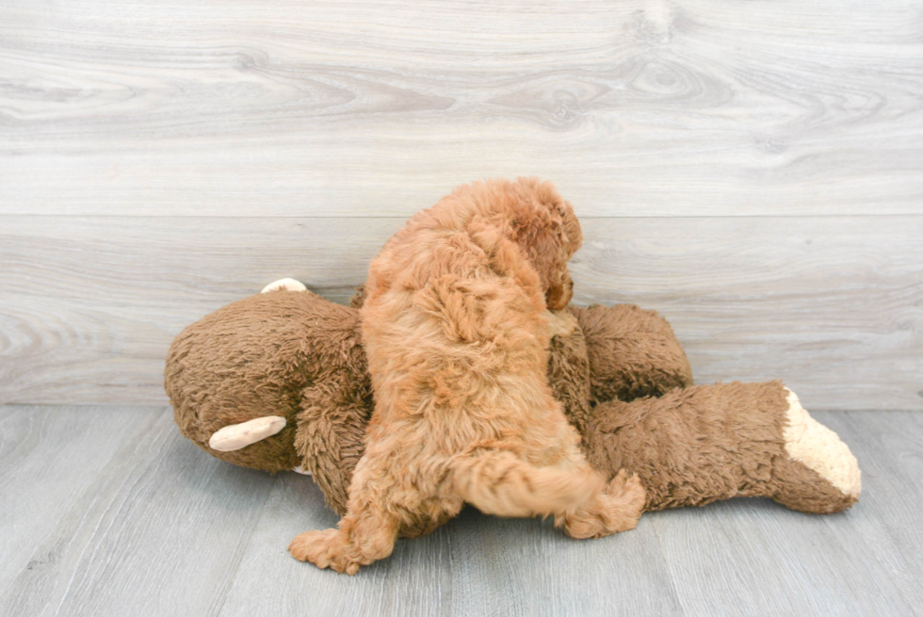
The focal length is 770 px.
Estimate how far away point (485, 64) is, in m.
0.740
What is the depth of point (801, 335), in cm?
84.1
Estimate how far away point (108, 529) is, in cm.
70.3
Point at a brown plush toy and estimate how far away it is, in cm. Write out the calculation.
Pixel: (593, 368)
Opposite edges: (170, 368), (848, 448)
Apparent span = √((848 − 170)² + (448 − 368)²) = 683 px
True span ≈ 61.8 cm
Distance from the camera = focal length × true span / apparent span = 770 × 61.8 / 683 = 69.7 cm
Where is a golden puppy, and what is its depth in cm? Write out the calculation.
Pixel: (470, 379)
Opposite edges: (442, 523), (501, 181)
Apparent span = √((501 − 442)² + (523 − 181)²) = 347 px
True span ≈ 27.2 cm
Distance from the camera = focal length × true span / apparent span = 770 × 27.2 / 347 = 60.4 cm
